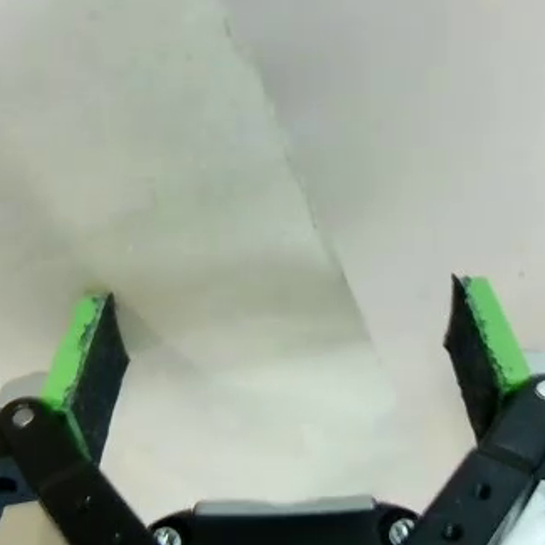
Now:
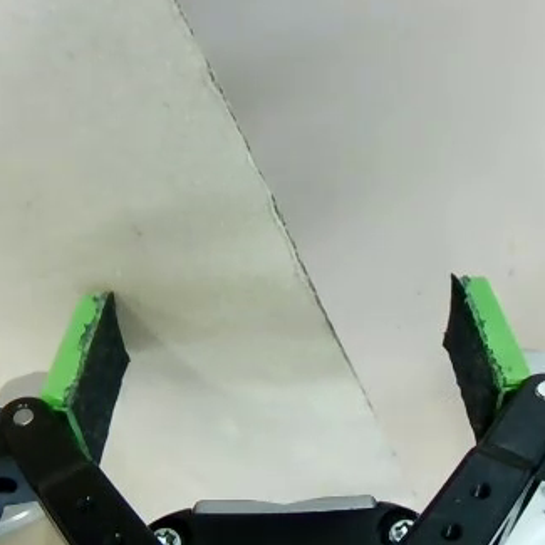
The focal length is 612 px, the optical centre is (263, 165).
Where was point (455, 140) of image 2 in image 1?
[465, 138]
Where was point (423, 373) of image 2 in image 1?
[428, 377]
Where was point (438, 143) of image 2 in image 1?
[448, 141]
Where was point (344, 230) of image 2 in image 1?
[350, 231]
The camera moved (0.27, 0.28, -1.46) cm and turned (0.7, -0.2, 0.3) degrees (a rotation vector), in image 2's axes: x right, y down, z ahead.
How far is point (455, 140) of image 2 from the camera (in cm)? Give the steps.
Same point in image 1: (465, 138)
Lens distortion: too large to triangulate
Depth: about 35.2 cm
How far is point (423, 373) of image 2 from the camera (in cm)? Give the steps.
Same point in image 1: (428, 377)
Lens distortion: too large to triangulate
Depth: about 40.1 cm
